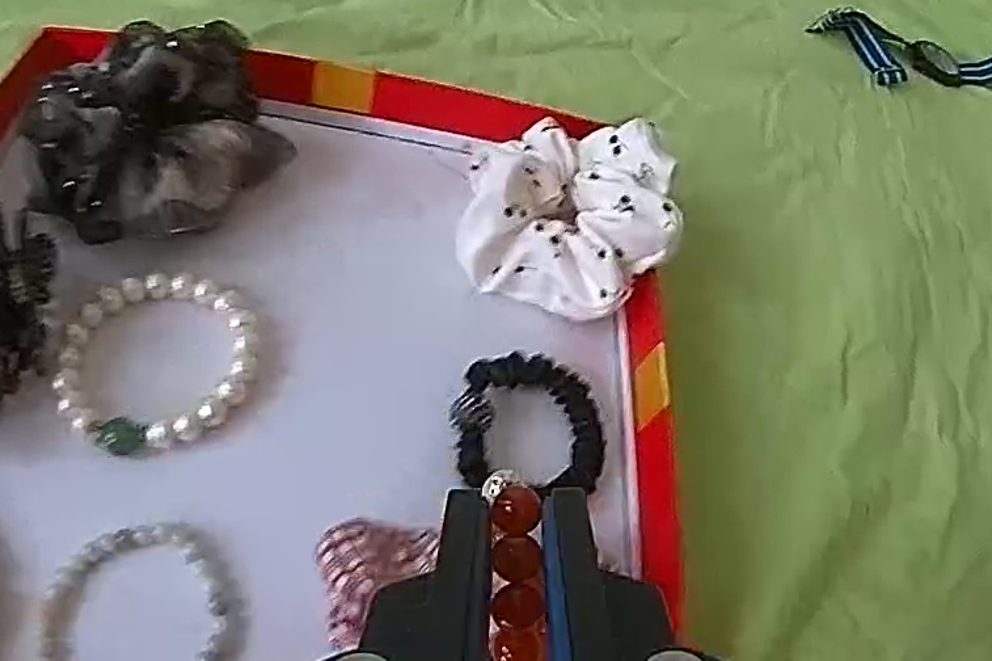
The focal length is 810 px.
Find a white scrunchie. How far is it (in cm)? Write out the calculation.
Location: (572, 217)
Opposite edges: (458, 223), (683, 219)
Apparent size = √((683 − 458)² + (223 − 219)²) = 225 px
Physical size ≈ 7.8 cm
Distance from the camera = focal length × physical size ÷ apparent size = 810 × 7.8 ÷ 225 = 28.1 cm
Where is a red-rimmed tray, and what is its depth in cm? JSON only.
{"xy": [653, 374], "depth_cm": 26.2}
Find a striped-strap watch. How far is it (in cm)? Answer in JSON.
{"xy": [932, 66], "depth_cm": 50.9}
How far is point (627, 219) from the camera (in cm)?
27.5
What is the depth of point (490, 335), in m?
0.280
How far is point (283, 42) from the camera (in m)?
0.359
